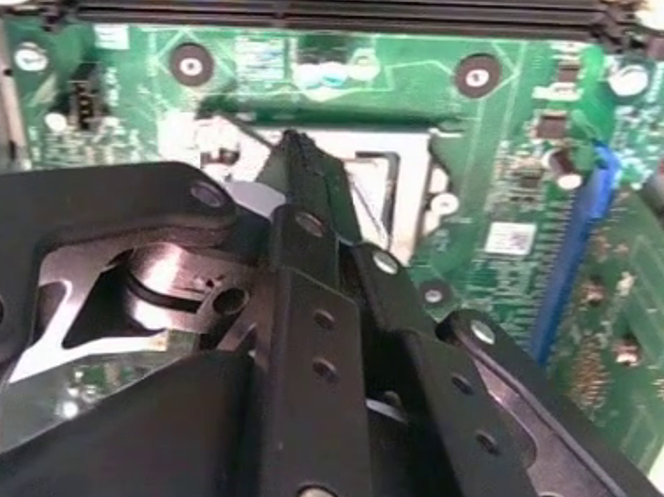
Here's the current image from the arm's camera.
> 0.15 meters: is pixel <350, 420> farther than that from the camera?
No
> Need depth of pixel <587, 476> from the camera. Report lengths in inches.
4 inches.
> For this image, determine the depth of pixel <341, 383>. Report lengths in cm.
It's roughly 8 centimeters from the lens.
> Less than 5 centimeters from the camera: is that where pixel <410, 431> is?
No
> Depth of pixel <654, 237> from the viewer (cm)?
It's roughly 17 centimeters from the lens.
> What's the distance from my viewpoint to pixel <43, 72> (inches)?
7 inches.
